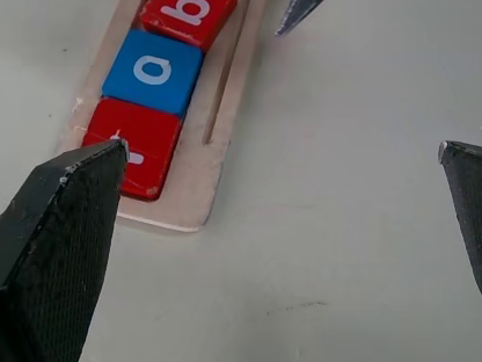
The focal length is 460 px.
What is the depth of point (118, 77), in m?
0.174
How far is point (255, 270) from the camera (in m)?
0.157
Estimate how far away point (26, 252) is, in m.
0.060
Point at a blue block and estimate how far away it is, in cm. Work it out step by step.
Pixel: (154, 70)
Endpoints: (115, 60), (194, 83)
Size in pixels = √((194 − 115)² + (83 − 60)²) = 82 px
Real size ≈ 3.2 cm
Depth = focal length × real size / size in pixels = 460 × 3.2 / 82 = 18.0 cm
